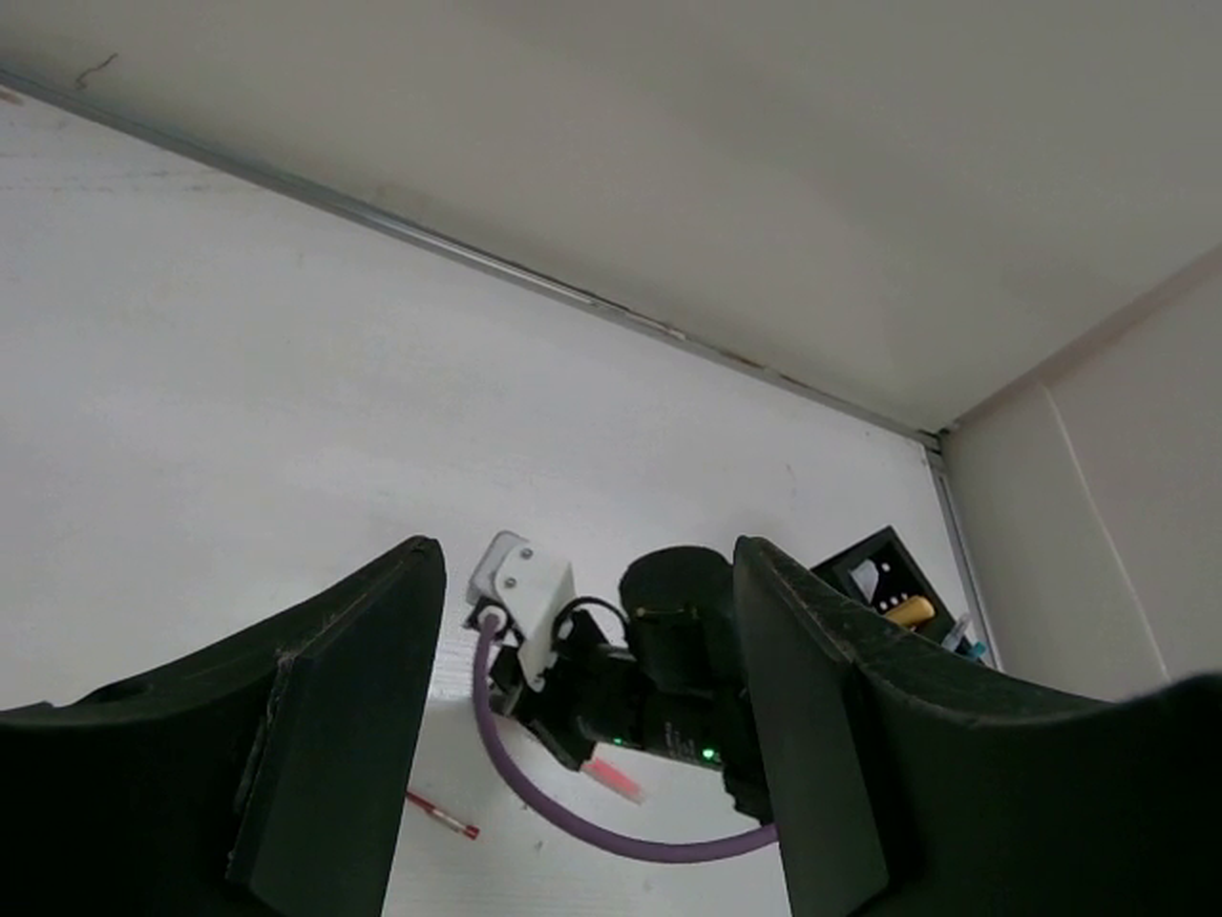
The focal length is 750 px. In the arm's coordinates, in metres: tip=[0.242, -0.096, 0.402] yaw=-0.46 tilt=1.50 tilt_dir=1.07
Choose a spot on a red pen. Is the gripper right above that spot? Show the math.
Red pen: at (464, 830)
Spot straight below the gripper: (280, 827)
Gap right in the image ≈ 0.114 m
Gap up in the image ≈ 0.007 m
Image right, in the arm's axes = (cos(yaw), sin(yaw)) = (cos(-0.46), sin(-0.46)) = (0.896, -0.444)
Image up, in the arm's axes = (-sin(yaw), cos(yaw)) = (0.444, 0.896)
Move = gap right · image right + gap up · image up = 0.114 · (0.896, -0.444) + 0.007 · (0.444, 0.896) = (0.105, -0.044) m
Target = tip + move = (0.242, -0.096) + (0.105, -0.044) = (0.347, -0.140) m
Distance to move = √(0.105² + (-0.044)²) = 0.114 m
Lined up (within 0.02 m)? 0.114 ≥ 0.02, so no
